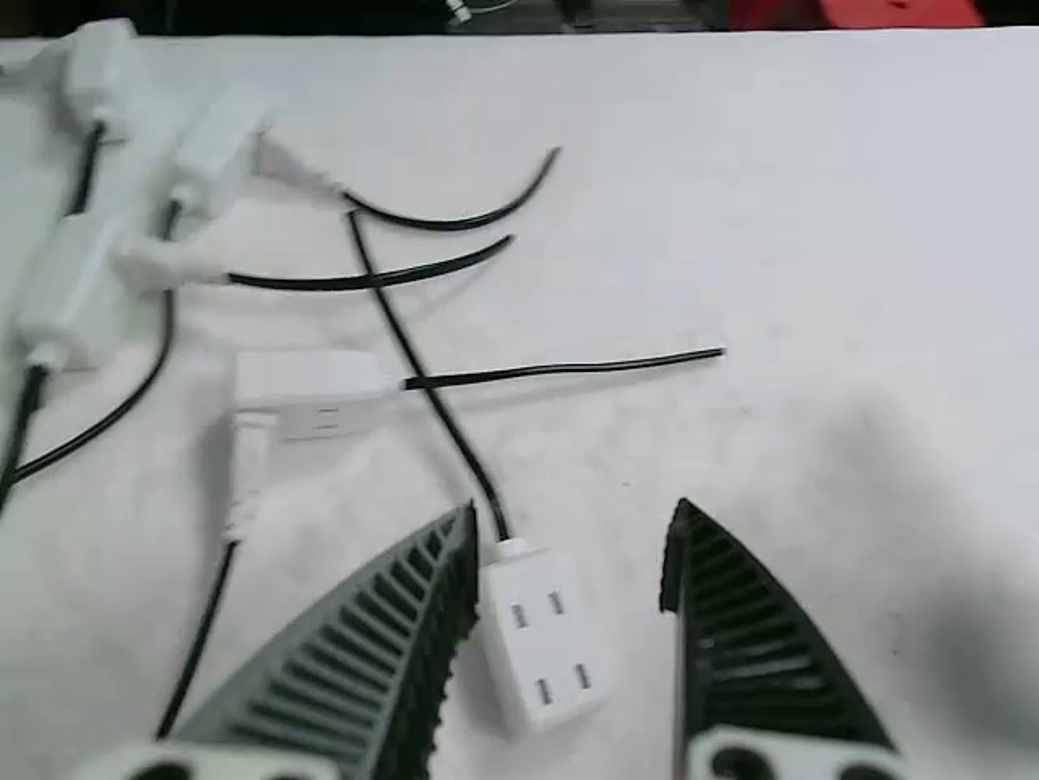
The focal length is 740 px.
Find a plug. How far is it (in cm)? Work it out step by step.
Pixel: (549, 673)
Opposite edges: (512, 540), (565, 721)
Size in the image = sqrt((565 - 512)^2 + (721 - 540)^2) = 189 px
Physical size ≈ 5.3 cm
Distance from the camera = focal length * physical size / size in the image = 740 * 5.3 / 189 = 20.8 cm
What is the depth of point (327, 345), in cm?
25.4
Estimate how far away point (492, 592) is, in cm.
21.8
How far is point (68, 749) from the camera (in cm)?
19.4
